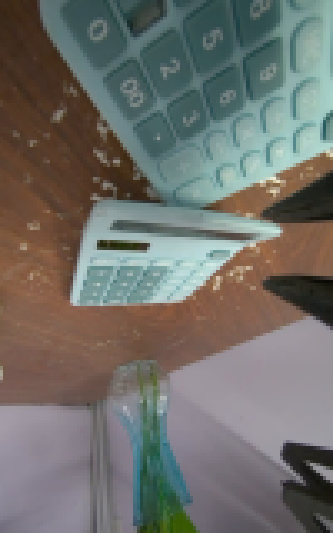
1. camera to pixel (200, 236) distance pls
14.0 cm
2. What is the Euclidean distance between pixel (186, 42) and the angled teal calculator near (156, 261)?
11.8 cm
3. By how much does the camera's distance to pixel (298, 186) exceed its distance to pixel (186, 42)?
9.9 cm
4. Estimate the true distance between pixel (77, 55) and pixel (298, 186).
16.8 cm
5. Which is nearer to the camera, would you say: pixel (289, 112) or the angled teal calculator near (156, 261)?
Pixel (289, 112)
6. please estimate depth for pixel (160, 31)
7.1 cm
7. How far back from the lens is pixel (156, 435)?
36.3 cm
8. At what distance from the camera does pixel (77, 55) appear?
7.3 cm
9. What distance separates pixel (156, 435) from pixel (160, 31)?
46.7 cm
